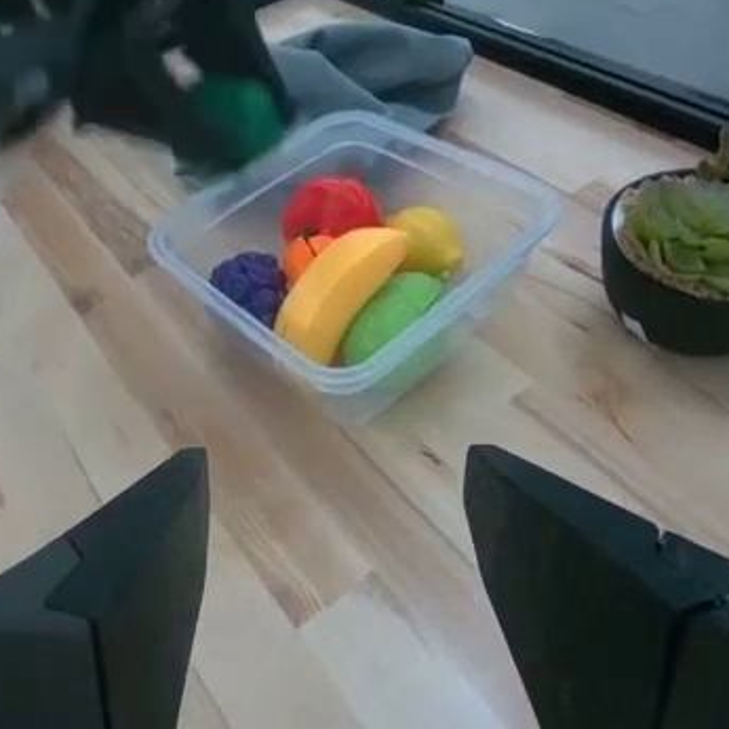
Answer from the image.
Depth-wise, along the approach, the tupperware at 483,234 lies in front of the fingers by 29.5 centimeters.
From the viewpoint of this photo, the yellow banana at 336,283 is 33.6 centimeters away.
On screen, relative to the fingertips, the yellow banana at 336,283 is higher.
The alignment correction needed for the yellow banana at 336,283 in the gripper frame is 1.9 centimeters to the right and 3.0 centimeters down.
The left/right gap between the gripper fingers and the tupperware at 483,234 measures 10.9 centimeters to the right.
